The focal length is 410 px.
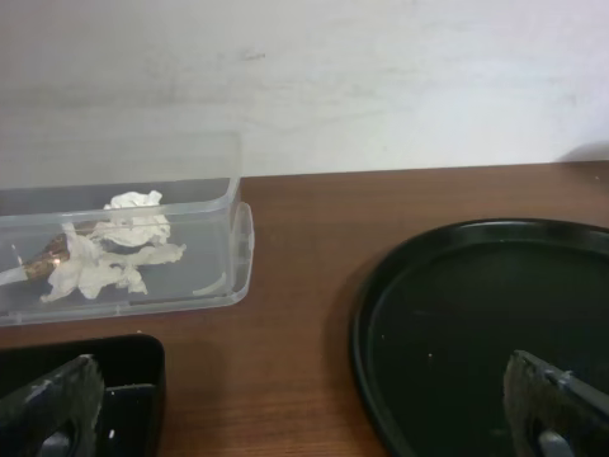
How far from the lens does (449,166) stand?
640mm

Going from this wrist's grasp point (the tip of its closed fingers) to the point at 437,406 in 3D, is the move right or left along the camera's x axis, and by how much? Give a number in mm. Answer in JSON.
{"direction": "right", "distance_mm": 91}

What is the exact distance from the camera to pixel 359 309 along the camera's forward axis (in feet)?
1.116

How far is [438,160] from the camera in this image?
0.632 m

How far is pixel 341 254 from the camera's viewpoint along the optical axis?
444mm

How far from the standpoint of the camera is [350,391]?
0.294m

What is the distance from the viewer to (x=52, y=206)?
0.560 meters

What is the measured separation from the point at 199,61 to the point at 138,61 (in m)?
0.082

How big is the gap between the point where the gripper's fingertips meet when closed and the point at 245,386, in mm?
223

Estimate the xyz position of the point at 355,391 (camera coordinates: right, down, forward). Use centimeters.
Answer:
(3.7, 11.7, 29.4)

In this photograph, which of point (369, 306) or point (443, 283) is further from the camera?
point (443, 283)

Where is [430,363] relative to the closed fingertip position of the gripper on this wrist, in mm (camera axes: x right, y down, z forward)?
(96, 69, 217)

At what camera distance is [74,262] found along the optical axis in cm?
36.3

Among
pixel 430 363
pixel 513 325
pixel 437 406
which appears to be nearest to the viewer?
pixel 437 406

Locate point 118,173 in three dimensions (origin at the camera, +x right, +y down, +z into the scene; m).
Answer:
(-0.286, -0.085, 0.637)

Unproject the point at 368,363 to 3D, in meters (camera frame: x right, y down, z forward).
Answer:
(0.048, 0.101, 0.307)

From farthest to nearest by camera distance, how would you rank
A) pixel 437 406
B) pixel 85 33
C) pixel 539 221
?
pixel 85 33 > pixel 539 221 > pixel 437 406

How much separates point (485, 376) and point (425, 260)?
14.3 centimetres

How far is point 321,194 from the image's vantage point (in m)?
0.575

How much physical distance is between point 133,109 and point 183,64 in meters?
0.099

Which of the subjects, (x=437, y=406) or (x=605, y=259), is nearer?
(x=437, y=406)

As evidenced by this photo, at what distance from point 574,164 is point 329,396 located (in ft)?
1.934

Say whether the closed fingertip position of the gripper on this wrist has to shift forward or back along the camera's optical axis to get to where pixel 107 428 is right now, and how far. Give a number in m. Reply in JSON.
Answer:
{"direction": "forward", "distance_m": 0.175}

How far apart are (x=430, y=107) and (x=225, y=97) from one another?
0.968ft

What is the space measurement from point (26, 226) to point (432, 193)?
18.49 inches

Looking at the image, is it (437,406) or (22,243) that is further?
(22,243)

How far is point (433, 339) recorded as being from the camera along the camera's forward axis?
0.332 meters
